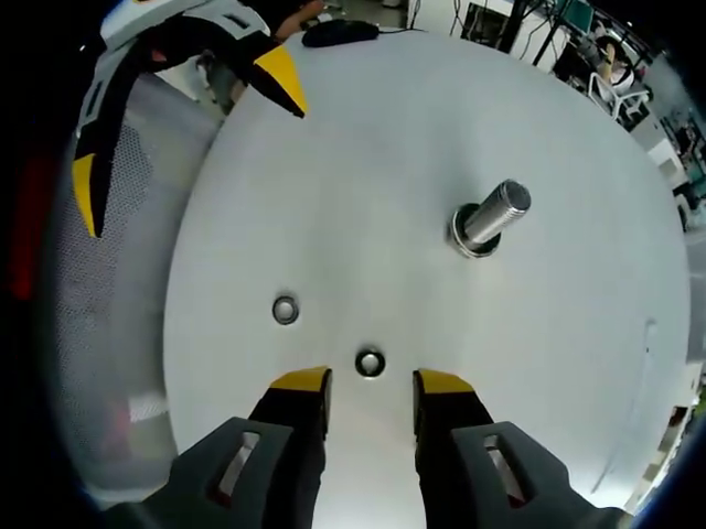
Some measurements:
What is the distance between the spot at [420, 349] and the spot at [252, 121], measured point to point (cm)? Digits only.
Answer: 25.1
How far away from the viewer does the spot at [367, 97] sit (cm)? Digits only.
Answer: 18.0
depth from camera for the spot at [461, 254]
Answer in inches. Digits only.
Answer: 5.8
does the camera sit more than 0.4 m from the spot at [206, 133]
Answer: No.
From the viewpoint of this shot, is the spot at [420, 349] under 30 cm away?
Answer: Yes.
